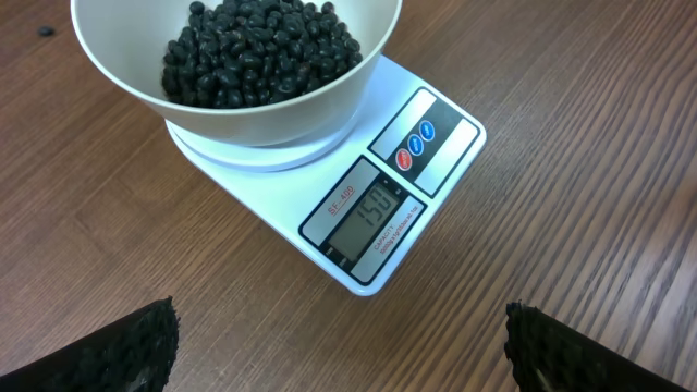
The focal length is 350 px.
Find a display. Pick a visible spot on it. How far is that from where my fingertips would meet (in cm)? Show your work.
Where the fingertips would meet: at (345, 322), depth ~ 9.5 cm
Display: at (362, 224), depth ~ 22.5 cm
Forward = object depth - fingertip depth = 22.5 - 9.5 = 13.0 cm
Right of the fingertips ~ 0.9 cm
Down from the fingertips ~ -1.6 cm
Straight-line distance = sqrt(forward**2 + right**2 + down**2) = sqrt(13.0**2 + 0.9**2 + (-1.6)**2) = 13.1 cm
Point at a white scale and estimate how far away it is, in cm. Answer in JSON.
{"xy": [346, 188], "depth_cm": 22.9}
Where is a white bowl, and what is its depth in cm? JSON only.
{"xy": [126, 28], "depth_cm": 20.5}
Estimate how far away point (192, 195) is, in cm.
24.8
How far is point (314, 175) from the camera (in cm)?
23.0
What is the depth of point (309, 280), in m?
0.230
